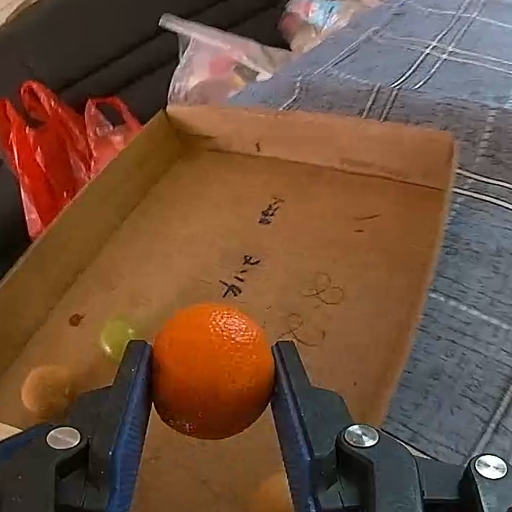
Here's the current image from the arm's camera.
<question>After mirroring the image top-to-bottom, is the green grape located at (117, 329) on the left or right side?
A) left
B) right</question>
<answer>A)</answer>
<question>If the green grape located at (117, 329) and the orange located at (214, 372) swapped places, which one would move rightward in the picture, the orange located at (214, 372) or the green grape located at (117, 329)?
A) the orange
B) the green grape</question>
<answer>B)</answer>
